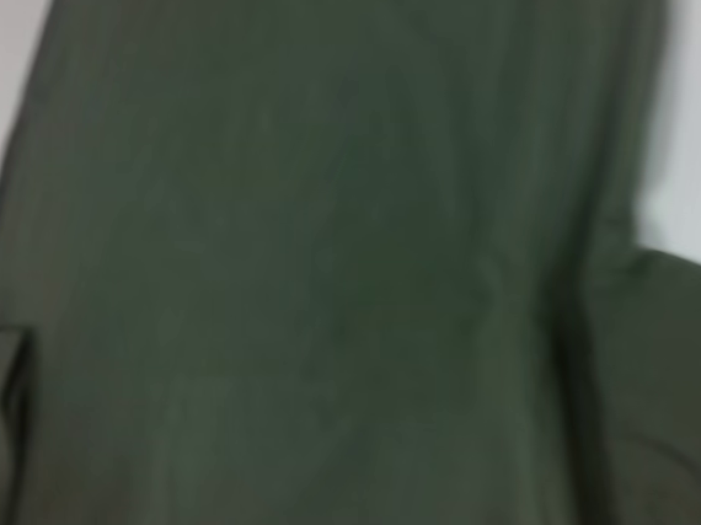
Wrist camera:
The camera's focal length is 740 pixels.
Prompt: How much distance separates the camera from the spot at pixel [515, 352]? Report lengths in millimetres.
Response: 330

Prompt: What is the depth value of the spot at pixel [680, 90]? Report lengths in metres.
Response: 0.331

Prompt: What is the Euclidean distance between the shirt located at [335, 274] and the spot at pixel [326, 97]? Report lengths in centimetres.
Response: 11.6

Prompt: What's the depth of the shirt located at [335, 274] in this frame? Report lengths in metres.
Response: 0.398

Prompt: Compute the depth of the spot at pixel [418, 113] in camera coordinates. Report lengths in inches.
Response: 15.9

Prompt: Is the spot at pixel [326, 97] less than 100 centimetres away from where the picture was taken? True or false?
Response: True

